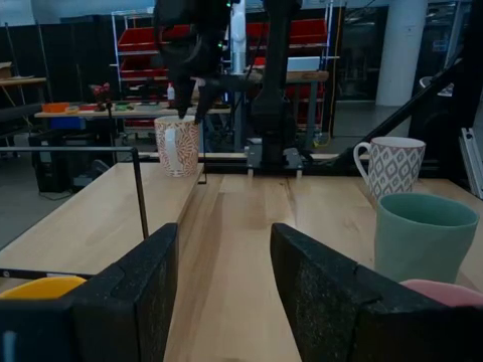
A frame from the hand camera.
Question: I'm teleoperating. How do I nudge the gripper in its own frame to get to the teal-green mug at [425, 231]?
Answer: right 20.1 cm; down 9.0 cm; forward 17.6 cm

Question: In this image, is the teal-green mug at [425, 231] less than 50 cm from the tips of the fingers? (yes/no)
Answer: yes

